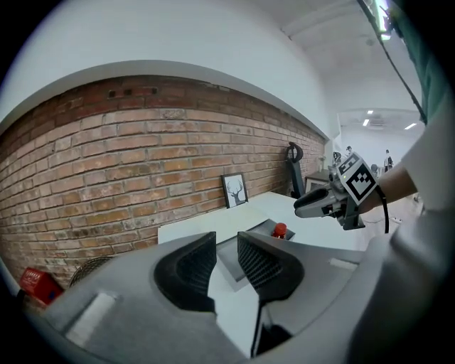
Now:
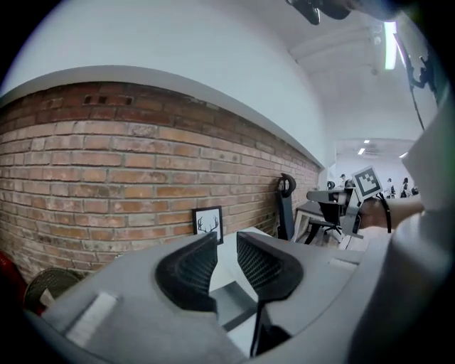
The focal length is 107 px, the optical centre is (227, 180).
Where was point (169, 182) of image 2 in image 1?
[200, 154]
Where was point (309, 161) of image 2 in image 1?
[314, 133]
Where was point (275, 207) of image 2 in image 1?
[287, 174]
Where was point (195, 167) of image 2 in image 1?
[219, 140]
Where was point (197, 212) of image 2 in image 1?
[225, 178]
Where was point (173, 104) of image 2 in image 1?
[193, 90]
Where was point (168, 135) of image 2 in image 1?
[194, 116]
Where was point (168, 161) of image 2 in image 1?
[197, 137]
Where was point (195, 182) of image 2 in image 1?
[220, 153]
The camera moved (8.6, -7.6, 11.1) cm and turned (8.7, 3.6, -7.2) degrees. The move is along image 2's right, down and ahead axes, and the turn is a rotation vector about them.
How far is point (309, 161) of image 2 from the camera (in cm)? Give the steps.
Match in image 1: (314, 133)
Lens distortion: too large to triangulate
Depth ~ 145.4 cm
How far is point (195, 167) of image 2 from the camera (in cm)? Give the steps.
Match in image 1: (219, 140)
Lens distortion: small
Corrected for the turn = (219, 140) rotated by (-8.7, -3.6, 7.2) degrees = (217, 156)
Parallax in x = 217 - 195 = 22 px
Pixels from centre = 217 - 227 = -10 px
Depth = (focal length * move right - pixels from centre * move ahead) / parallax = (107 * 8.6 - (-10) * 11.1) / 22 = (920.2 - (-111)) / 22 = 1031.2 / 22 = 46.9 cm
